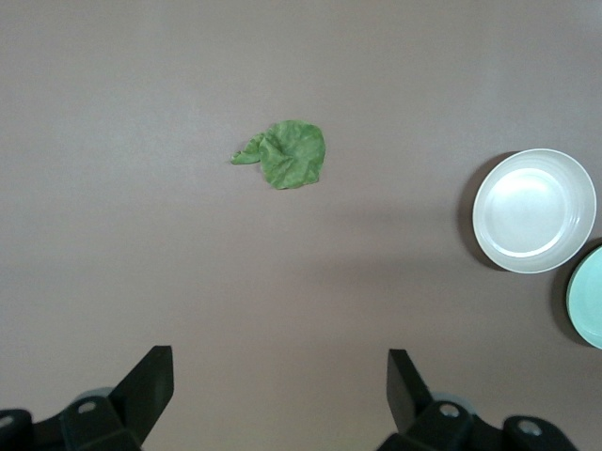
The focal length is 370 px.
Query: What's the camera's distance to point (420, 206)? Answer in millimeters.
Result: Approximately 585 millimeters.
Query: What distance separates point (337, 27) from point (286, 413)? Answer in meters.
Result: Approximately 0.63 meters.
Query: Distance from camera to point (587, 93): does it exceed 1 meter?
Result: No.
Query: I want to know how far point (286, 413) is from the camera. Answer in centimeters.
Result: Approximately 63 centimeters.
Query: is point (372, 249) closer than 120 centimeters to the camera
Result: Yes.
